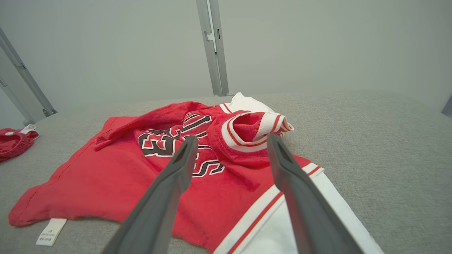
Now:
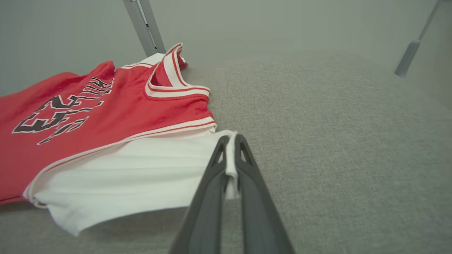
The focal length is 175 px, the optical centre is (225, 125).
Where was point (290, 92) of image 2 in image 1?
[359, 122]
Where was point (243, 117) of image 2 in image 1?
[325, 136]
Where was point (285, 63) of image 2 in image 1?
[348, 99]
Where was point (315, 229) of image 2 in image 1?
[397, 212]
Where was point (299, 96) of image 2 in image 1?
[367, 125]
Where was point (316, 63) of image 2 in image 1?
[375, 101]
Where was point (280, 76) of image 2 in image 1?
[347, 109]
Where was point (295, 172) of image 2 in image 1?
[376, 176]
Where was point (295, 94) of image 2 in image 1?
[364, 124]
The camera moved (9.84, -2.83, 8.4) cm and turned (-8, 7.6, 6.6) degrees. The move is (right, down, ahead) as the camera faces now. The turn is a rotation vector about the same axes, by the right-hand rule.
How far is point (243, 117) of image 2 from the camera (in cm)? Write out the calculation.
In image 1: (325, 136)
Lens distortion: small
Corrected for the turn = (325, 136) rotated by (8, -7.6, -6.6) degrees = (296, 102)
Shift in x = 296 - 243 = 53 px
Pixels from centre = 296 - 225 = 71 px
Depth = (focal length * move right - pixels from centre * move ahead) / shift = (175 * 9.84 - 71 * 8.4) / 53 = (1722 - 596.4) / 53 = 1125.6 / 53 = 21.2 cm
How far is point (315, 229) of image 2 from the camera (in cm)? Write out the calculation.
In image 1: (397, 212)
Lens distortion: too large to triangulate
Estimated depth: about 11.9 cm
